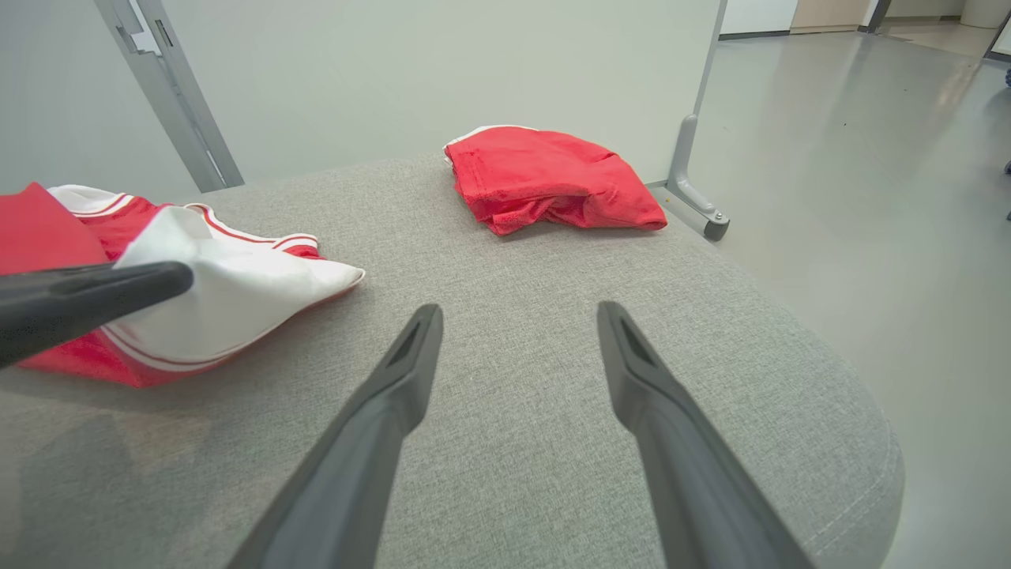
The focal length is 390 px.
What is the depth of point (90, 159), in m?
0.547
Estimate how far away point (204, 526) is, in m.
0.157
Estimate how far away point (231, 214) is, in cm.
33.8
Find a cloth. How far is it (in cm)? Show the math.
Position in the image: (535, 175)
Edges: (456, 182), (636, 175)
Size in pixels = sqrt((636 - 456)^2 + (182 - 175)^2) = 180 px
True size ≈ 14.9 cm
Distance from the camera = focal length * true size / size in pixels = 390 * 14.9 / 180 = 32.3 cm
